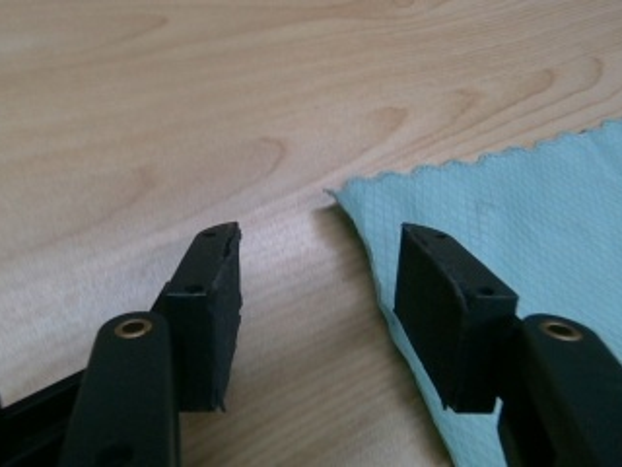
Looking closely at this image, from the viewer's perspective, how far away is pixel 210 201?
12.0 centimetres

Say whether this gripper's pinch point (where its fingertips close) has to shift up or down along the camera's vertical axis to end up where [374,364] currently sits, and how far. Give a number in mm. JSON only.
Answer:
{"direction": "down", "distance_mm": 28}

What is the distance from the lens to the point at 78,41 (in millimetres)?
133

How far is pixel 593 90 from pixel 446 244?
0.518 ft

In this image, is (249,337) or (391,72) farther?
(391,72)

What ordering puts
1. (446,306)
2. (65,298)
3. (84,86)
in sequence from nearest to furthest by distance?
(446,306) < (65,298) < (84,86)

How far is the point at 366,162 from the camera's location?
0.142 m

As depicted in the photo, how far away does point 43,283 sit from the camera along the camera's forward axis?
0.097 m

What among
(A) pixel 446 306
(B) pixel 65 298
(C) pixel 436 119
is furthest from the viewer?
(C) pixel 436 119

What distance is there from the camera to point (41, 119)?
117 mm

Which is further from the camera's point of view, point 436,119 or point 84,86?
point 436,119

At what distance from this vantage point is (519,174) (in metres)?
0.158

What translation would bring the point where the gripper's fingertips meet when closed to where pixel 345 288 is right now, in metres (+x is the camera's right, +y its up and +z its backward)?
(0.008, -0.009, -0.006)

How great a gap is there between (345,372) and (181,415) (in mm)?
41

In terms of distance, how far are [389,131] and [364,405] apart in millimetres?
92

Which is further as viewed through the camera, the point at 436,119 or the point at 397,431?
the point at 436,119

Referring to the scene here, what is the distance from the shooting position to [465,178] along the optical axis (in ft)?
0.492

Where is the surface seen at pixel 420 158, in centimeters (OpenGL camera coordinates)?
(3.8, 2.6, -14.9)

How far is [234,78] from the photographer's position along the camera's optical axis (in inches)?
5.63

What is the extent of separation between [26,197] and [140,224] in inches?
1.21

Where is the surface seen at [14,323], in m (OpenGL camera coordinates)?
(-0.069, -0.021, -0.092)

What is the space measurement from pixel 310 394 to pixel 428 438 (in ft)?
0.104

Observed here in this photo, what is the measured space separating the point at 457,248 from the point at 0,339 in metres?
0.102

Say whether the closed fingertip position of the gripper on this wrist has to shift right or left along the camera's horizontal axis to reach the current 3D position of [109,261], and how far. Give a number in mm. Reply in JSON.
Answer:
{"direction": "left", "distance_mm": 53}

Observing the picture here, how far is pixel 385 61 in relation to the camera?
168mm

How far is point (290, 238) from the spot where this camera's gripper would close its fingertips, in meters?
0.012

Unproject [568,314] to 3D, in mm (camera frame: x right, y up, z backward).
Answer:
(79, -25, -136)
